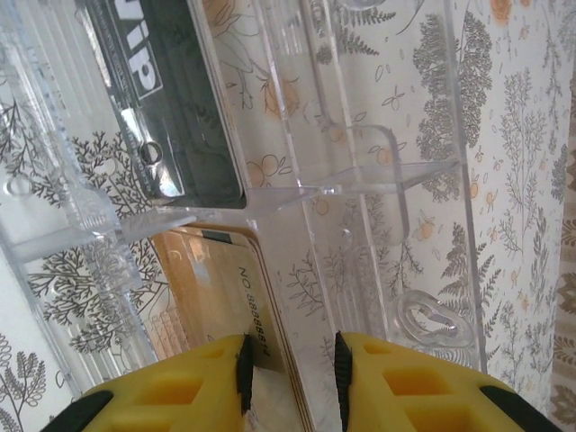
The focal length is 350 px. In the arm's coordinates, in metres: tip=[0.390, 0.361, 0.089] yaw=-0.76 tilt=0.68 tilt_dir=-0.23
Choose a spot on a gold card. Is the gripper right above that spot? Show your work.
Gold card: at (211, 289)
Going straight down, the gripper lands at: (198, 285)
Error right in the picture ~ -0.014 m (as if seen from straight overhead; perspective puts the point's pixel right of the landing spot)
Error up in the picture ~ 0.013 m
Picture right, in the arm's axes = (cos(yaw), sin(yaw)) = (cos(-0.76), sin(-0.76)) = (0.725, -0.689)
Picture up, in the arm's axes = (-sin(yaw), cos(yaw)) = (0.689, 0.725)
Move = error right * picture right + error up * picture up = -0.014 * (0.725, -0.689) + 0.013 * (0.689, 0.725) = (-0.001, 0.019) m
New position = tip + move = (0.390, 0.361) + (-0.001, 0.019) = (0.389, 0.380) m
Distance to move = sqrt((-0.001)**2 + 0.019**2) = 0.019 m
Lined up (within 0.02 m)? 0.019 < 0.02, so yes
